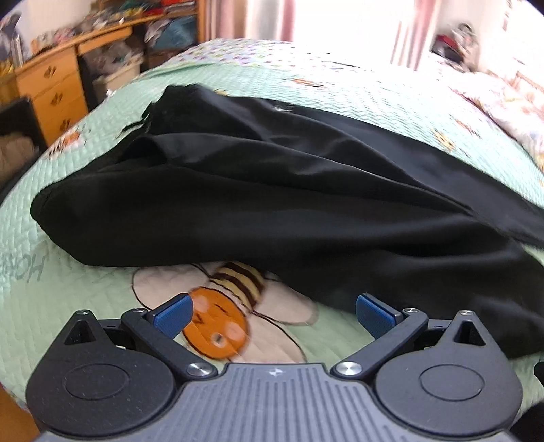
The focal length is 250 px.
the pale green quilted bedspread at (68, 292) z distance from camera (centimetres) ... 18.8
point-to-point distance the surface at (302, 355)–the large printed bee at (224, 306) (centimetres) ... 8.0
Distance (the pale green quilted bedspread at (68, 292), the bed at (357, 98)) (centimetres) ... 71.7
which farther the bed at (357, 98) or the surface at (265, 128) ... bed at (357, 98)
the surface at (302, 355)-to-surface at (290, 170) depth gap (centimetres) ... 6.6
